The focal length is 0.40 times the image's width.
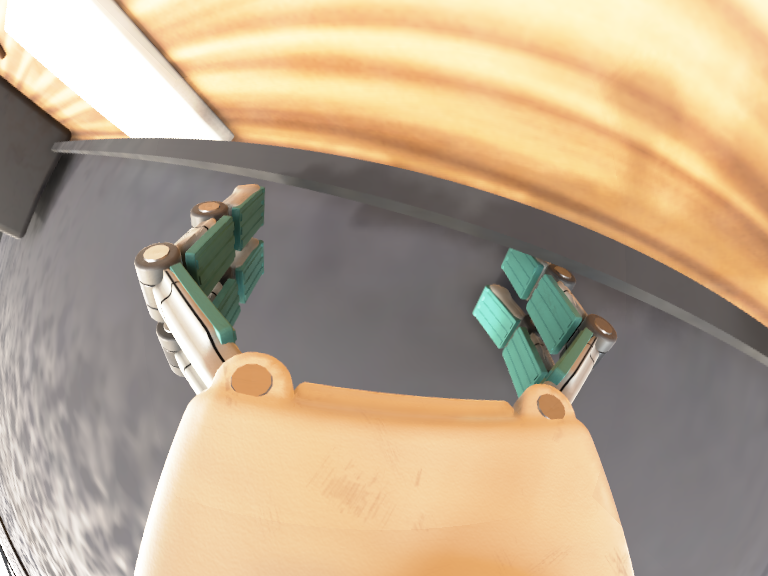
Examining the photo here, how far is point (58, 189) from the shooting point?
35.4 cm

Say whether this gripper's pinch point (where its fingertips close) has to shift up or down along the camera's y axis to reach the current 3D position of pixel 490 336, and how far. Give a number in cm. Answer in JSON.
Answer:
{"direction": "down", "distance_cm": 4.2}

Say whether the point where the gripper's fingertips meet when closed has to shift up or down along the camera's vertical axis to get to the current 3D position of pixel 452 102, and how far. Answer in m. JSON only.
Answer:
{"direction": "up", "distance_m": 0.069}

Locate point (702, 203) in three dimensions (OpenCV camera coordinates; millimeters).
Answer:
(157, -42, 89)

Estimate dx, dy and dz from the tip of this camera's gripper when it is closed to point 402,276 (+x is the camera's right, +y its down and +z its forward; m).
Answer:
(0.010, 0.011, 0.032)

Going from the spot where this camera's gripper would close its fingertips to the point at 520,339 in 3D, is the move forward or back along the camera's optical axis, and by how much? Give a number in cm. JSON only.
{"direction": "back", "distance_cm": 2.2}

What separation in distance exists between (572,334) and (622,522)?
155 millimetres

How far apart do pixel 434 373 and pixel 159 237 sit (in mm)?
261

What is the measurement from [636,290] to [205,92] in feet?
0.941

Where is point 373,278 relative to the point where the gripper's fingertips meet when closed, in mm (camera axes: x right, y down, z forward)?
(-7, 12, 34)

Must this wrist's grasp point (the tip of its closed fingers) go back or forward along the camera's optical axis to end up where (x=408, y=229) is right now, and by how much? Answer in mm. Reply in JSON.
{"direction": "forward", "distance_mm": 38}

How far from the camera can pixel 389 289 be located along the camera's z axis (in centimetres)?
17.9

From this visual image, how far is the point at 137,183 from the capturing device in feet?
0.863

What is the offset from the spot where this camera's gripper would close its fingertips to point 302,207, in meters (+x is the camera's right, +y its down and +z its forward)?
(-0.058, -0.039, 0.057)

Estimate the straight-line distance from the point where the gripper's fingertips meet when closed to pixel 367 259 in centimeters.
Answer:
4.0

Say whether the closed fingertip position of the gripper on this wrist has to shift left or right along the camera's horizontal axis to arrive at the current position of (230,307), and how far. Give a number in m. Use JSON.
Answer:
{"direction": "left", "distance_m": 0.062}

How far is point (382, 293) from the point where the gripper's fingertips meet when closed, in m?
0.038

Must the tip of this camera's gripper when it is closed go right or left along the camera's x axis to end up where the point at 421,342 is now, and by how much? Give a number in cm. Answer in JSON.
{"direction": "right", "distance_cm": 2.0}

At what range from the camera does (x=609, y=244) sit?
0.100 m

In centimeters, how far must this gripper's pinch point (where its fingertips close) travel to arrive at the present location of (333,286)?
5.2
